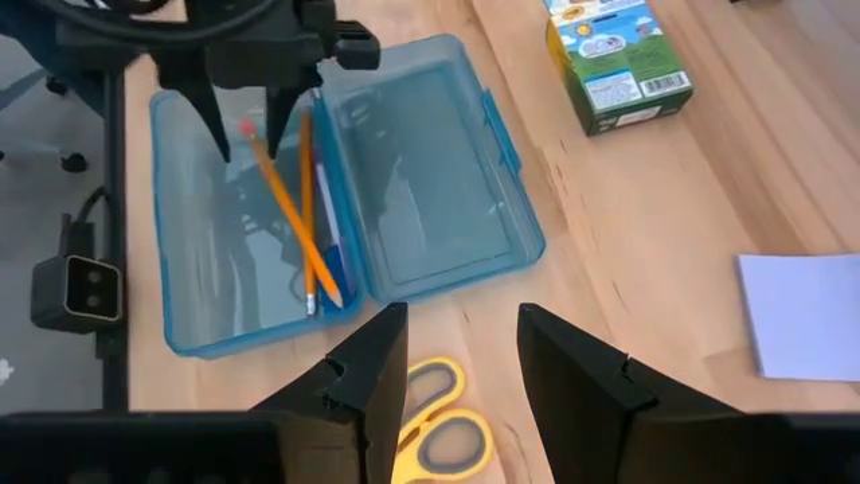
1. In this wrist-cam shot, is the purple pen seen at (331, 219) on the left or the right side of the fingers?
Left, as far as I can tell.
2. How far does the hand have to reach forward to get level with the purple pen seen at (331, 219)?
I'd say 22.1 centimetres.
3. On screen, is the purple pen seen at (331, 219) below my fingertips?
No.
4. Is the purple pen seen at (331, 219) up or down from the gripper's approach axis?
Go down.
